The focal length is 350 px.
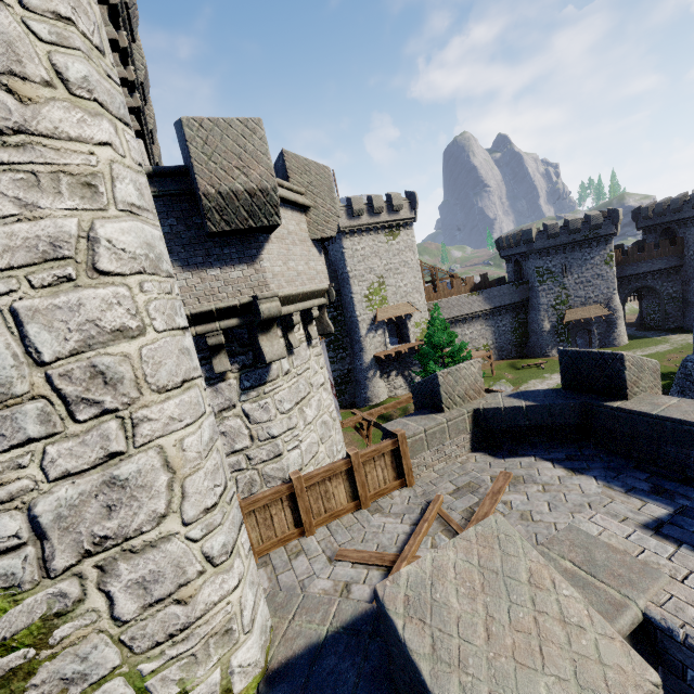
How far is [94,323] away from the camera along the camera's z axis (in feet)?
7.71

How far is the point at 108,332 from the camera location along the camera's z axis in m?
2.41

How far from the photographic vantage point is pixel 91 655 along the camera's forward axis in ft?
8.04

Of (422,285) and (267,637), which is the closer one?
(267,637)

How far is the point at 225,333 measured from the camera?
23.5ft

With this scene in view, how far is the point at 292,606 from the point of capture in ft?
12.6

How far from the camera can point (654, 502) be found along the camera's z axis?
5.55 m

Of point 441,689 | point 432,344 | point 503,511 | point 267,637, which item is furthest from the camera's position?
point 432,344

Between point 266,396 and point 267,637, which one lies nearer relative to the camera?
point 267,637

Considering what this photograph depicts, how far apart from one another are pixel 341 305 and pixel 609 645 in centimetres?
3958

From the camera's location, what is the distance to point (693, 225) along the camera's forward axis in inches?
1710

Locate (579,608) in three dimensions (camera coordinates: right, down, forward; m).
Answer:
(1.69, 1.90, 2.52)

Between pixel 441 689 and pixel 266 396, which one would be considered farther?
pixel 266 396

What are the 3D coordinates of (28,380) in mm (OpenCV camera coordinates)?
(-2026, 211, 2209)

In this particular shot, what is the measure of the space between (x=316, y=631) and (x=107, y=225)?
13.5ft

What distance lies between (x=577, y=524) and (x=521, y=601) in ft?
7.15

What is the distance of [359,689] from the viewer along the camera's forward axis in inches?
115

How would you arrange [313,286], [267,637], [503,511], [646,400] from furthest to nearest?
[313,286] → [646,400] → [503,511] → [267,637]

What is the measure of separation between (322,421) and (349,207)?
106 ft

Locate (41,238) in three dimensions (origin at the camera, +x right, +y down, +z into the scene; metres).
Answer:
(-1.93, -0.69, 2.19)

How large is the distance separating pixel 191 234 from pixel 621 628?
25.1 ft

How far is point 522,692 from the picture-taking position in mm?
2146

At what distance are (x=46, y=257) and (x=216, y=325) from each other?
178 inches
